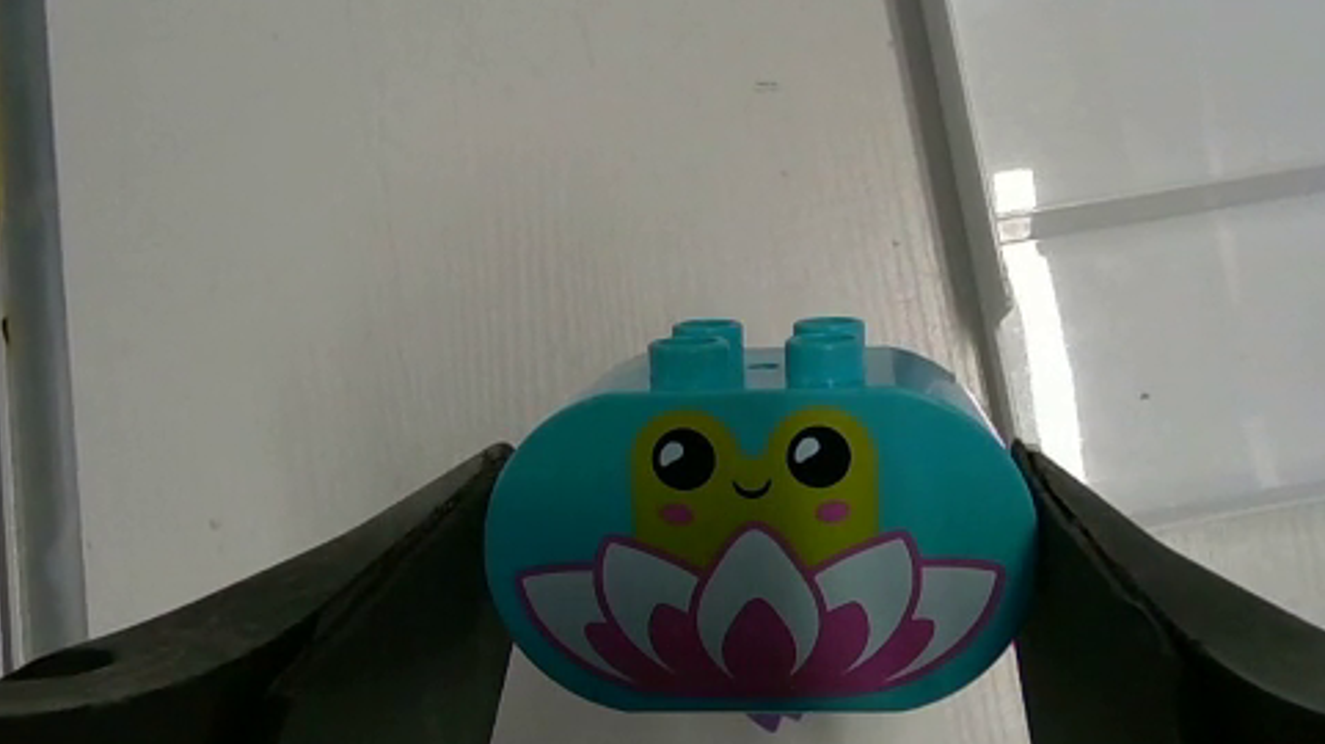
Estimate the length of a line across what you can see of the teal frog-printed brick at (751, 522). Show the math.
Physical span ≈ 6.2 cm
Opposite edges: (485, 528), (1033, 517)
Span in pixels = √((1033 − 485)² + (528 − 517)²) = 548 px
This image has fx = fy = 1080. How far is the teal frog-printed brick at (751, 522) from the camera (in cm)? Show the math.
Depth = focal length × physical span / span in pixels = 1080 × 6.2 / 548 = 12.2 cm
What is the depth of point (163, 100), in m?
0.306
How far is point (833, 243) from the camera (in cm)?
29.7
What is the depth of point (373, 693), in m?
0.095
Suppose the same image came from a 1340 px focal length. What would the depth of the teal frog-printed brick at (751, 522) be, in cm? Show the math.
Depth = focal length × physical span / span in pixels = 1340 × 6.2 / 548 = 15.2 cm
